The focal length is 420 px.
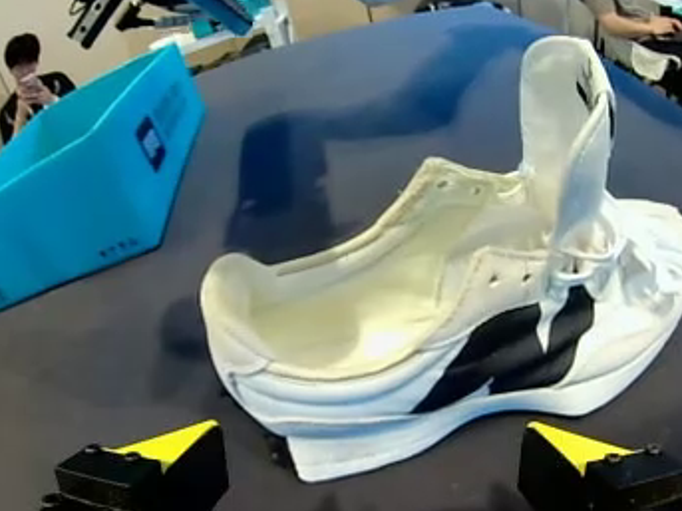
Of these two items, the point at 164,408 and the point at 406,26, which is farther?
the point at 406,26

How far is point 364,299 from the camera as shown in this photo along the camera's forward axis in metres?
0.208

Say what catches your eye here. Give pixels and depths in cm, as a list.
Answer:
- sneaker (460,309): 14.5 cm

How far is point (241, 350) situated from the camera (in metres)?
0.154

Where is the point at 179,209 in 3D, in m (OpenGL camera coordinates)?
(-0.182, 0.052, -0.449)

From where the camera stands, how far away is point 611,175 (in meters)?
0.321

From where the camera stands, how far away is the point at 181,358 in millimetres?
294

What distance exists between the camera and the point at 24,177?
31.6 centimetres

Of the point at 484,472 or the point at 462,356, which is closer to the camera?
the point at 462,356

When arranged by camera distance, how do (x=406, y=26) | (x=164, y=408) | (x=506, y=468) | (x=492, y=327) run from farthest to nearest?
(x=406, y=26), (x=164, y=408), (x=506, y=468), (x=492, y=327)

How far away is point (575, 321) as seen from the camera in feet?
0.559

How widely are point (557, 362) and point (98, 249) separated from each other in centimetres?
42.1

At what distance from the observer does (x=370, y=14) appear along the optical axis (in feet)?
6.695

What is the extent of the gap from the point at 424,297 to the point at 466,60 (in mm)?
506

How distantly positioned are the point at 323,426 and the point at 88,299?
0.327 metres

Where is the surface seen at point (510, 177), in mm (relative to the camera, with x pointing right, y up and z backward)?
(78, 37, -183)

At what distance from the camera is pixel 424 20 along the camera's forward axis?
0.806m

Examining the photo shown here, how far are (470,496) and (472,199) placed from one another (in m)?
0.148
